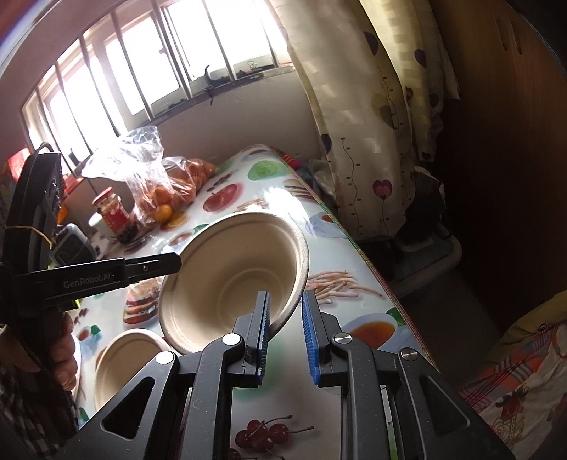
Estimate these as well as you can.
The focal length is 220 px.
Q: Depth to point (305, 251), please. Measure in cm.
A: 14.4 cm
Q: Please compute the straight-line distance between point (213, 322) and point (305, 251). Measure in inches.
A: 4.2 in
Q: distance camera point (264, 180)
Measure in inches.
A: 15.5 in
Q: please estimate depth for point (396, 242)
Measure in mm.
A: 579 mm
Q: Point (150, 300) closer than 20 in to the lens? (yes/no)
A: yes
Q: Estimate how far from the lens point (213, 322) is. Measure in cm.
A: 17.6 cm
